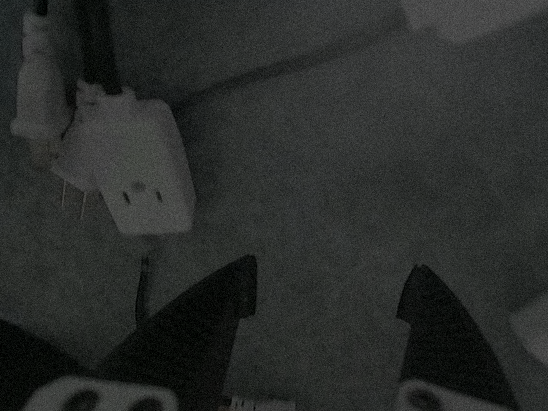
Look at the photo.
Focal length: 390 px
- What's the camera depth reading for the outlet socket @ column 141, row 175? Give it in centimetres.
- Depth: 13.6 cm.
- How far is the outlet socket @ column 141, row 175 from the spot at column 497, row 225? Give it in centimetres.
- Around 15.2 cm, point to point.
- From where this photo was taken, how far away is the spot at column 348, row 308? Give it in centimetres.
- Estimated at 20.0 cm.
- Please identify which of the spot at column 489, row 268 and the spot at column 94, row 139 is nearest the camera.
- The spot at column 94, row 139 is in front.
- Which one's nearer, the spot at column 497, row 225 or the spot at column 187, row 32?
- The spot at column 187, row 32, it seems.
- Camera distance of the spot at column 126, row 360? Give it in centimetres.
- Looks like 8.3 cm.
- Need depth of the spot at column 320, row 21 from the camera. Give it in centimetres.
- It's about 13.7 cm away.
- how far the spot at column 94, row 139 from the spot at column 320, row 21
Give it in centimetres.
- Close to 8.7 cm.
